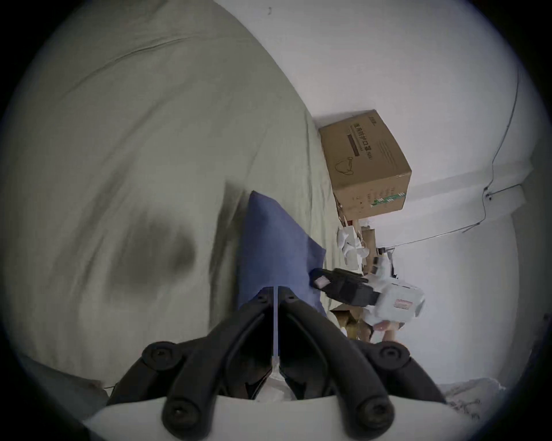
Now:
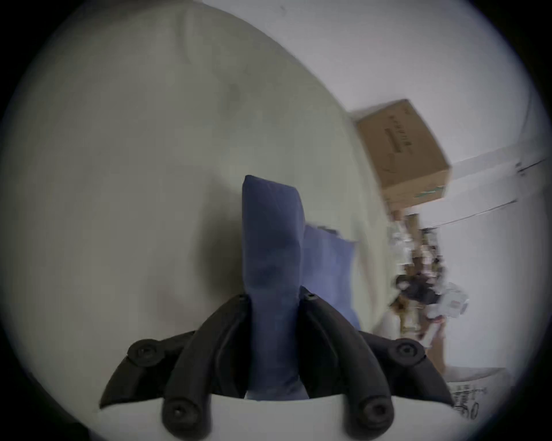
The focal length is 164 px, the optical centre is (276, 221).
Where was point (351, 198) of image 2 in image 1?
[279, 153]
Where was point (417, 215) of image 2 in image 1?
[373, 231]
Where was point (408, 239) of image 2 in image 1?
[360, 246]
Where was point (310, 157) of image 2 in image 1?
[230, 89]
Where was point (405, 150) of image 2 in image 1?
[364, 155]
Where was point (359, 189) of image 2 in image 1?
[297, 158]
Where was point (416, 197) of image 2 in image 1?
[373, 205]
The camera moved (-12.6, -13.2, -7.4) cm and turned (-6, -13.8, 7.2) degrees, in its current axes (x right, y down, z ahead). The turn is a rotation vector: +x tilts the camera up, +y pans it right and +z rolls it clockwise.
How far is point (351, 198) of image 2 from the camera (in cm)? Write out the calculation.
Match in image 1: (279, 153)
Lens distortion: too large to triangulate
Depth: about 38.8 cm
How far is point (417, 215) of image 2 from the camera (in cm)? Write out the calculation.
Match in image 1: (373, 231)
Lens distortion: too large to triangulate
Depth: about 146.6 cm
